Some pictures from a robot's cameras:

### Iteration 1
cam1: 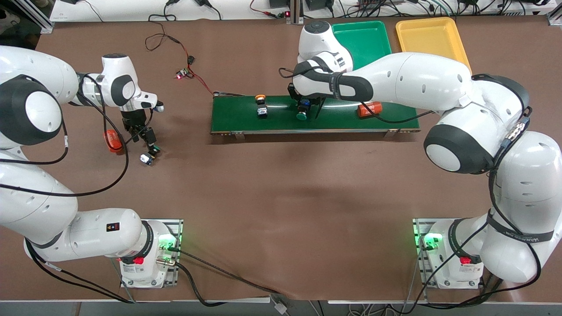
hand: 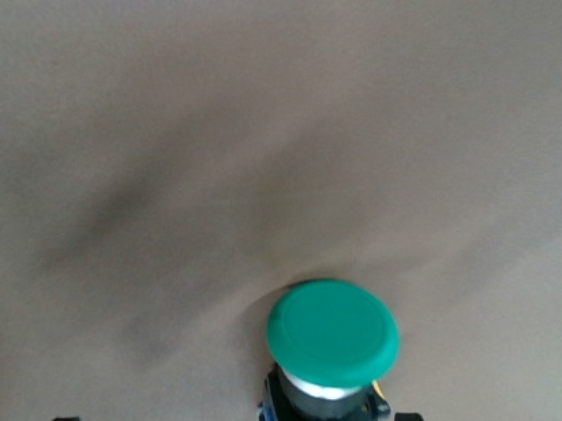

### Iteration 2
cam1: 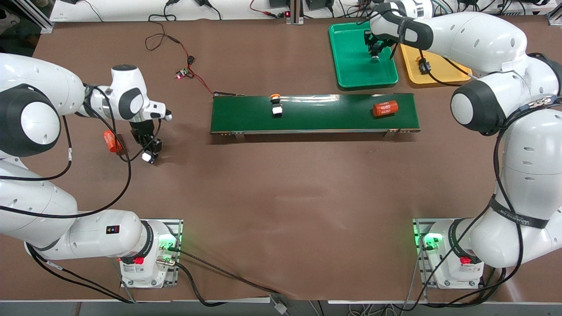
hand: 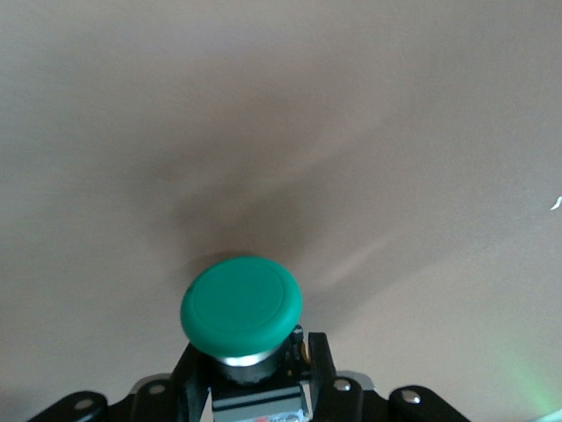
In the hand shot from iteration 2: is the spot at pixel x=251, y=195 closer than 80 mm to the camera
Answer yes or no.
No.
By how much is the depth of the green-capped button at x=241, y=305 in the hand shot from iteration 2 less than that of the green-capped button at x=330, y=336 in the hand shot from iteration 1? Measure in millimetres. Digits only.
24

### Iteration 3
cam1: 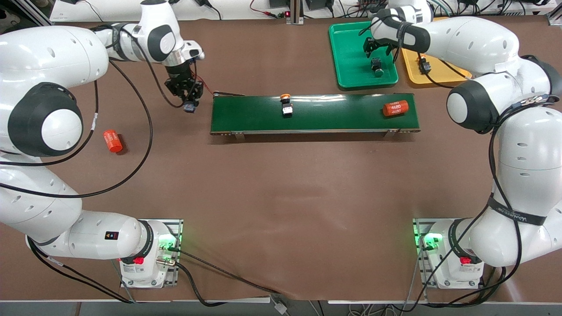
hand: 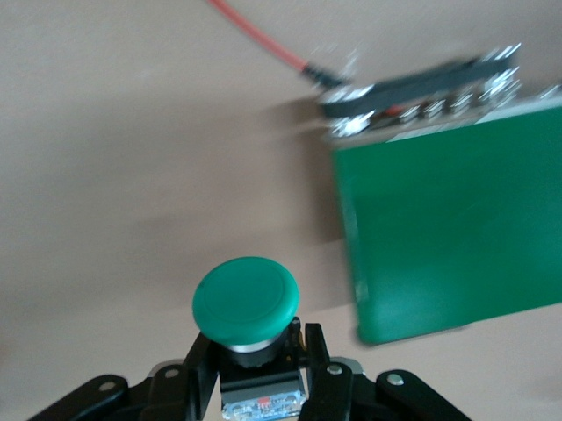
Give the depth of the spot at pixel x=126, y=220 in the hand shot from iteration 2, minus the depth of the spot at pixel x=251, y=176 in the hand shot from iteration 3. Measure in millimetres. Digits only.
-117
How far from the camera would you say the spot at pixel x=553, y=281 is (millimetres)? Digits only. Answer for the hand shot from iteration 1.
195
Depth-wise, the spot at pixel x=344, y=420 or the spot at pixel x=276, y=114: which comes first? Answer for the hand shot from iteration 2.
spot at pixel x=344, y=420
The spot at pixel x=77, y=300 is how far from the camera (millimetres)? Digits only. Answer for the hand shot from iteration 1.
149
